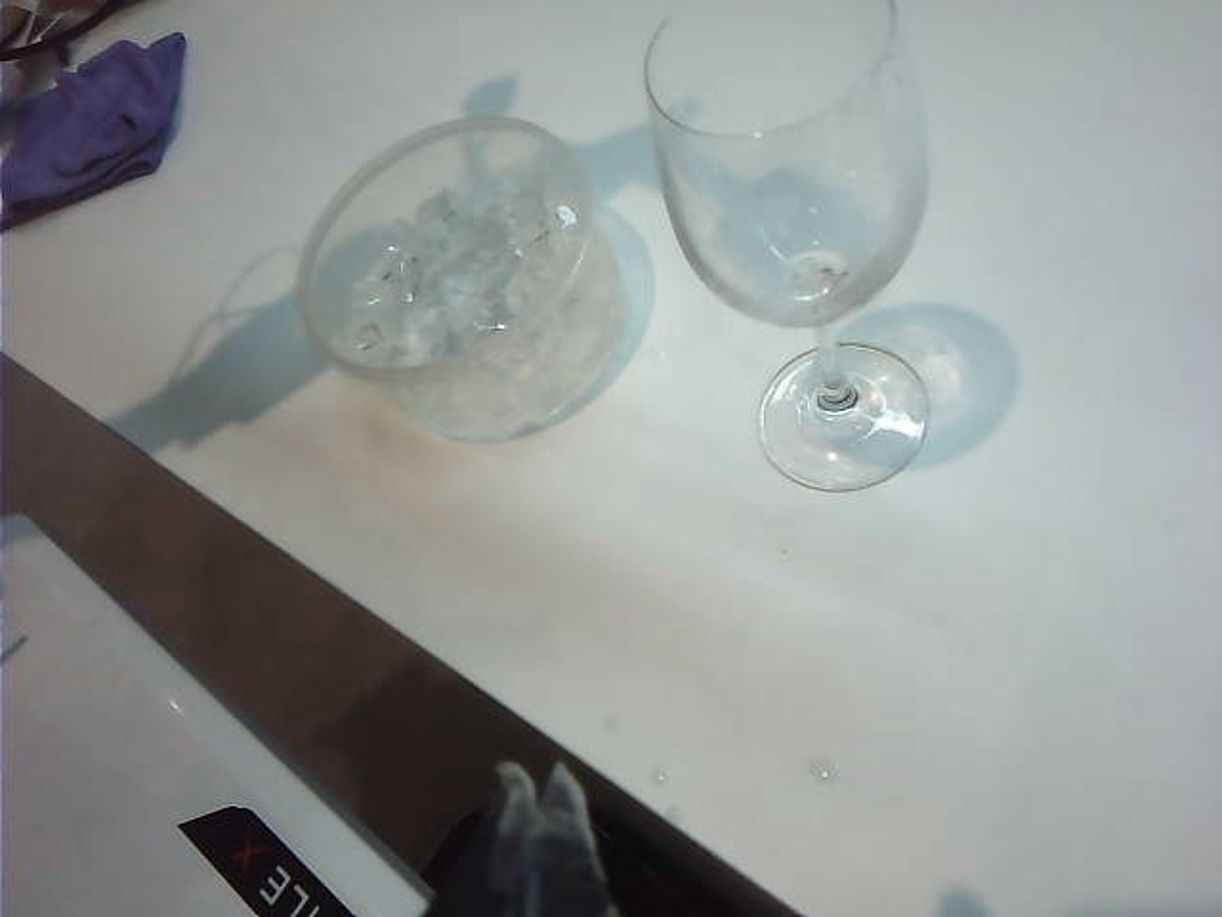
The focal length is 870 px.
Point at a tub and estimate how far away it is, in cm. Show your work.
Location: (468, 277)
Edge pixels: (404, 140), (514, 436)
Size in the image = √((514 − 404)² + (436 − 140)²) = 316 px
Real size ≈ 16.2 cm
Depth = focal length × real size ÷ size in the image = 870 × 16.2 ÷ 316 = 44.6 cm
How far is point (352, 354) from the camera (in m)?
0.435
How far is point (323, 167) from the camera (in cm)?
59.0
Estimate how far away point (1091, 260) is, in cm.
38.3
